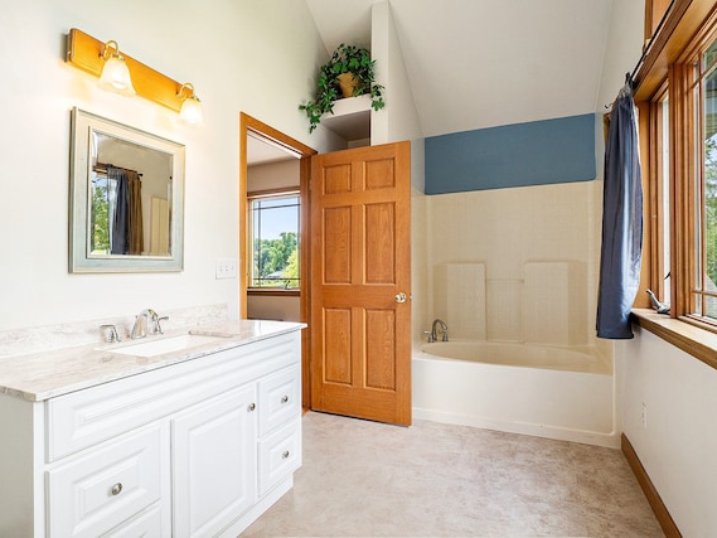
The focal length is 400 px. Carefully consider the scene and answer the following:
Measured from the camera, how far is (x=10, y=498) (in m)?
1.03

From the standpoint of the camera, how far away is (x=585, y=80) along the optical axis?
126 inches

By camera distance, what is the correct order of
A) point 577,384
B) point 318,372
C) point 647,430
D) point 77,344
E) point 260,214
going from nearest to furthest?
point 77,344 → point 647,430 → point 577,384 → point 318,372 → point 260,214

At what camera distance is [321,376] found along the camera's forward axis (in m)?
3.14

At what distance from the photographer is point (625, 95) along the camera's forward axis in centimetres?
218

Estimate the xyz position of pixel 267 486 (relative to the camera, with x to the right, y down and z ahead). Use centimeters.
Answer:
(-41, 99, 181)

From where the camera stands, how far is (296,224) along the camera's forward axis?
17.2 feet

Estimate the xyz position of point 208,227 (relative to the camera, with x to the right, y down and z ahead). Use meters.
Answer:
(-0.83, -0.23, 2.21)

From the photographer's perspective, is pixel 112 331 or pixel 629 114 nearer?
pixel 112 331

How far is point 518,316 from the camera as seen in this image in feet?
11.9

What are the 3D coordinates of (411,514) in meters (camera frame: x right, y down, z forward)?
(0.24, 1.10, 1.82)

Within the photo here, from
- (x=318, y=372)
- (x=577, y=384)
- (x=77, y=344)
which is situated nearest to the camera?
(x=77, y=344)

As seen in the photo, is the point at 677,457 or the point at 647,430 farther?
the point at 647,430

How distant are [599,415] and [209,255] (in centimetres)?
259

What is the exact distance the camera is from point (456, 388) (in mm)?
2945

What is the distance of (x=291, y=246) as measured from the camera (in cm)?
526

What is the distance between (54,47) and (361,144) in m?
2.58

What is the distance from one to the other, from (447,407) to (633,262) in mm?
1541

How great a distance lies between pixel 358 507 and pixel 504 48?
325 cm

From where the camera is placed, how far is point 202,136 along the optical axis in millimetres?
2157

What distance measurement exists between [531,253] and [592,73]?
1.47m

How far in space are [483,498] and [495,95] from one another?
3.04m
